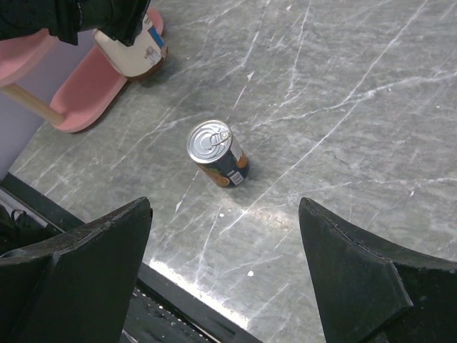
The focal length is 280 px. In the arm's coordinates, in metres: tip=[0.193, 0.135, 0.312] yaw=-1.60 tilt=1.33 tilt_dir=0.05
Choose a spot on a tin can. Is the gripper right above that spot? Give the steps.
Tin can: pixel (213, 148)
Spot straight below the gripper: (298, 268)
Error right in the image: about -0.094 m
Error up in the image: about 0.157 m
Image right, in the arm's axes = (cos(yaw), sin(yaw)) = (cos(-1.60), sin(-1.60)) = (-0.029, -1.000)
Image up, in the arm's axes = (-sin(yaw), cos(yaw)) = (1.000, -0.029)
Move = error right * image right + error up * image up = -0.094 * (-0.029, -1.000) + 0.157 * (1.000, -0.029) = (0.160, 0.089) m
Target = tip + move = (0.193, 0.135) + (0.160, 0.089) = (0.353, 0.224) m
Distance to move = sqrt(0.160^2 + 0.089^2) = 0.183 m
Lined up (within 0.02 m)? 0.183 >= 0.02, so no
